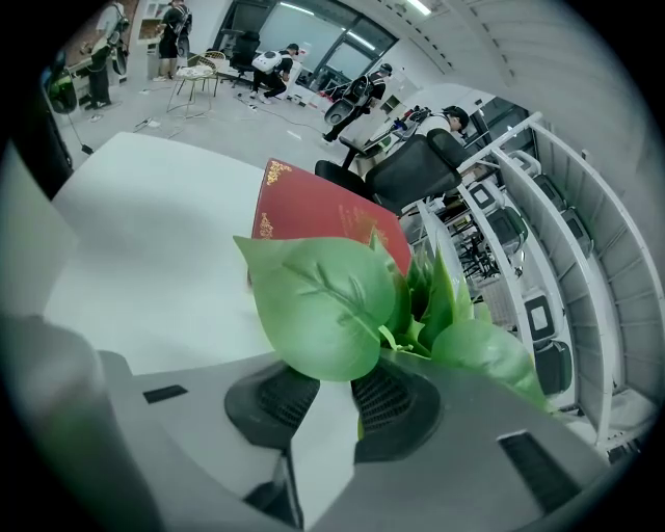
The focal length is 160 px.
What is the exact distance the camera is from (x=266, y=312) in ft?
0.216

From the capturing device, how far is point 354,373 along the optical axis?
7.0cm

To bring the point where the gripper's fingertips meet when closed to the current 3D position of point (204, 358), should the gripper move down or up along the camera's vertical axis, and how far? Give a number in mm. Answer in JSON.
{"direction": "down", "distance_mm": 32}

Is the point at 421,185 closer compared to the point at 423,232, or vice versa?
the point at 421,185

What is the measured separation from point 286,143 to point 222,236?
2.205m

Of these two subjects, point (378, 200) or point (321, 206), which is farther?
point (378, 200)

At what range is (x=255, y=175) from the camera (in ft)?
0.729

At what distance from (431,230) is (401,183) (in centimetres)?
47.7

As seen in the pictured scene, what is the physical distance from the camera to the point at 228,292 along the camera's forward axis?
143 mm

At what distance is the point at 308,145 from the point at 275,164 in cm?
234.3

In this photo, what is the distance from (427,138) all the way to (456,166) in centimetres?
30.1

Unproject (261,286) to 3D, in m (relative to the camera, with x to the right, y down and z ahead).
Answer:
(-0.033, 0.009, 0.066)

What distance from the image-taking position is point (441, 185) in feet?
2.565

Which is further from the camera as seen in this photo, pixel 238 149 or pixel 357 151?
pixel 238 149

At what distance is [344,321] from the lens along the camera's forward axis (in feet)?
0.220

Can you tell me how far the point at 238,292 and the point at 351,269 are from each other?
0.452 ft

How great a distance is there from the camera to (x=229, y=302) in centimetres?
13.9

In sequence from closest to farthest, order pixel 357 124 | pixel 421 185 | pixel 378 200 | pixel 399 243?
pixel 399 243
pixel 378 200
pixel 421 185
pixel 357 124

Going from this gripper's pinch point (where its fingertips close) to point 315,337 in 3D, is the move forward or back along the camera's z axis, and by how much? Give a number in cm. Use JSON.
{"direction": "back", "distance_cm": 4.0}

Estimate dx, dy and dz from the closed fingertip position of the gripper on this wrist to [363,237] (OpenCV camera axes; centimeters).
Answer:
(5.0, -9.6, 12.4)

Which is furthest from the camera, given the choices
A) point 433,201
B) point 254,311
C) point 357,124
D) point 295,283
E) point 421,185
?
point 357,124

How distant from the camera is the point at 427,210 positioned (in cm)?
123.7

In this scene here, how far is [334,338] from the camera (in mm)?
67

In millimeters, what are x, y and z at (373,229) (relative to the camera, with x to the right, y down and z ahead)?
(66, -62, 256)

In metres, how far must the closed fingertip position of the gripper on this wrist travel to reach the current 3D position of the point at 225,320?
0.102

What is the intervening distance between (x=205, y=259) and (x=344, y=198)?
0.215 m

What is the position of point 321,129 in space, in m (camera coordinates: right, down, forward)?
(-0.238, -2.510, 2.340)
